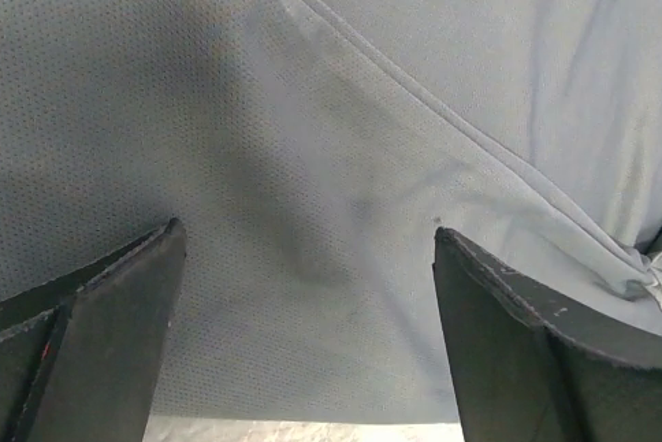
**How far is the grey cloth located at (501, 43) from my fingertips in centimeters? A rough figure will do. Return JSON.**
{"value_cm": 12}

